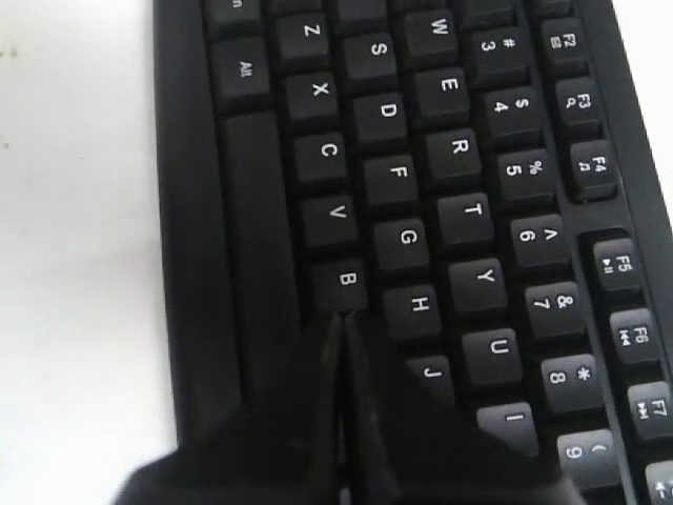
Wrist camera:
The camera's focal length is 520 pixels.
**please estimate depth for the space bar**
5.9 in

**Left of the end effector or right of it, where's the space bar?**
Left

